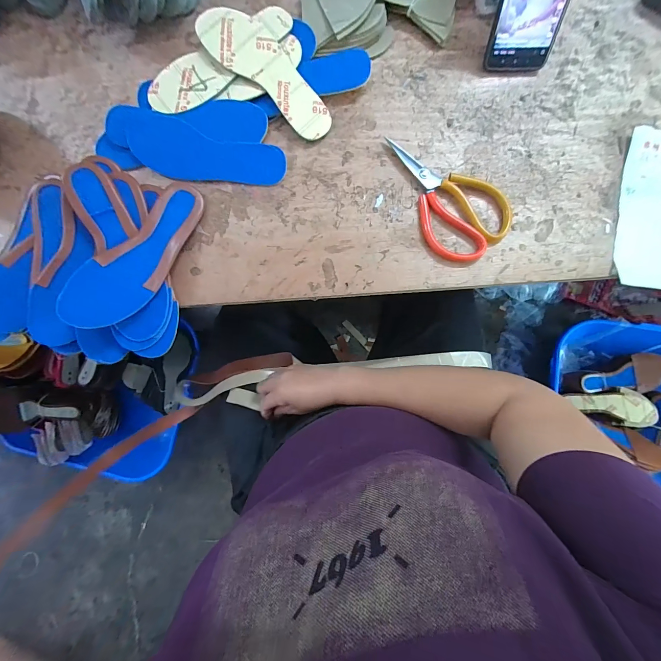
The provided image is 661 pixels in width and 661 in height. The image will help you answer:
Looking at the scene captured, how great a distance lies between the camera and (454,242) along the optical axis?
0.377 m

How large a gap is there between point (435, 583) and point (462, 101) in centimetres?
51.5

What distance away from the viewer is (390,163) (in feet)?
1.299

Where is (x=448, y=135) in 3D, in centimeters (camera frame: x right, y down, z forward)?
(15.6, -25.7, 39.7)

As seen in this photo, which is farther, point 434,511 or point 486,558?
point 434,511

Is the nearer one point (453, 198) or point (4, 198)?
point (453, 198)

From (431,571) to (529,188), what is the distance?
0.427 m

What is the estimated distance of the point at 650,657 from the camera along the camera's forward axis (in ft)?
0.394

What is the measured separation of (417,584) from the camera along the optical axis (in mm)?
157

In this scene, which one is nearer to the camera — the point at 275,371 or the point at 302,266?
the point at 302,266

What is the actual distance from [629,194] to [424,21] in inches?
13.75

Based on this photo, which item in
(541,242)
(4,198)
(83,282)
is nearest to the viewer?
(83,282)

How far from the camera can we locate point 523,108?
39.5 centimetres

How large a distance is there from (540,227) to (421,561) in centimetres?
39.2

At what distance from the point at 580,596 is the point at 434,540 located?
0.066 m

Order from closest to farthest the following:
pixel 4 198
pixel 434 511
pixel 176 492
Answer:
pixel 434 511
pixel 4 198
pixel 176 492

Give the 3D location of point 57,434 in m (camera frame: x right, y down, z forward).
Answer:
(-0.837, 0.318, 0.922)

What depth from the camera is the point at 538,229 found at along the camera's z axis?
37.4 cm

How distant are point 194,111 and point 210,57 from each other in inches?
2.77

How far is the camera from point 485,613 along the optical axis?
14.3 centimetres

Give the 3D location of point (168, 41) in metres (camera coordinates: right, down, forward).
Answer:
(-0.237, -0.423, 0.440)

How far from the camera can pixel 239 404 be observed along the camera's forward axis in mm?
494

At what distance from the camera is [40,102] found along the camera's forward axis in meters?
0.436
